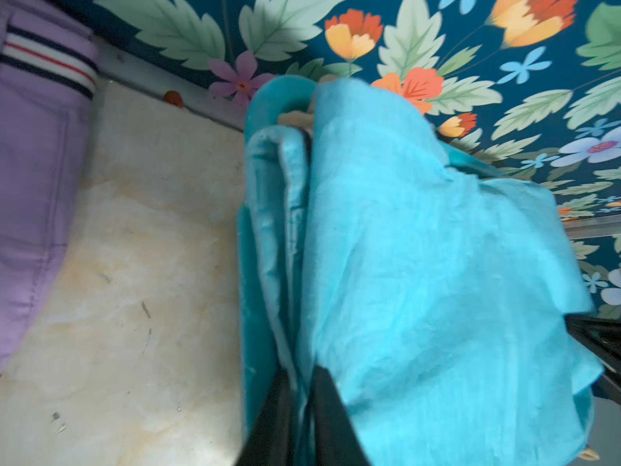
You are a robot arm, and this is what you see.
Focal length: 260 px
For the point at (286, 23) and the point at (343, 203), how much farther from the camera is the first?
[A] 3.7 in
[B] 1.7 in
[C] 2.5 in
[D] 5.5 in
C
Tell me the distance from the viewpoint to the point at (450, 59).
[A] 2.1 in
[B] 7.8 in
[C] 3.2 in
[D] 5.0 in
B
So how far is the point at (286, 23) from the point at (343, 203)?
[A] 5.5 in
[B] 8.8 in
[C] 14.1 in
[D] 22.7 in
A
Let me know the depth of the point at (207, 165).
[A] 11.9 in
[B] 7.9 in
B
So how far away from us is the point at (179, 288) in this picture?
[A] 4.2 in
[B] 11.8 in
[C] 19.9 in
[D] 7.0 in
D
